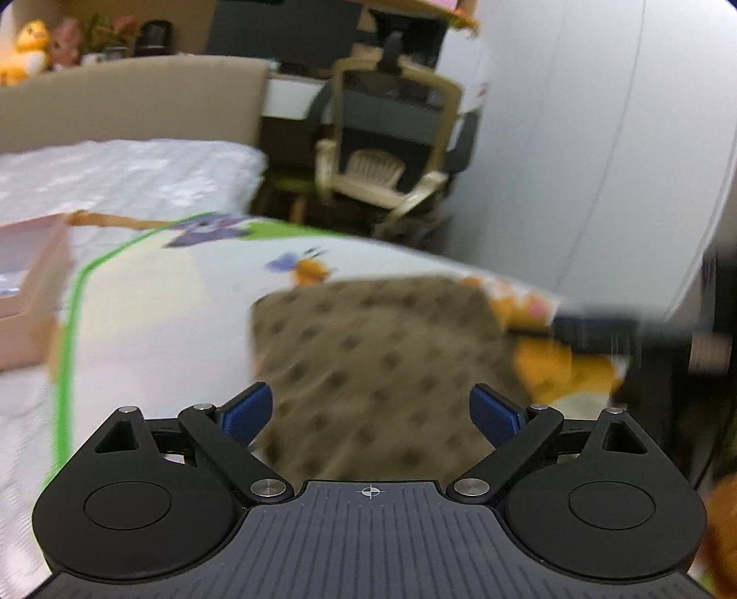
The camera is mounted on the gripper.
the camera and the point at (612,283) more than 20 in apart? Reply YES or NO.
YES

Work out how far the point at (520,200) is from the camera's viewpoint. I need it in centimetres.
115.8 cm

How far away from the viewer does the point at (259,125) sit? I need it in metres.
1.126 m

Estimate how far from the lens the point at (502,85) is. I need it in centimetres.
119.0 cm

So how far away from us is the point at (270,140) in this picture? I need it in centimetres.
140.5 cm

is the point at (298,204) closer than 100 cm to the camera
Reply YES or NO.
NO

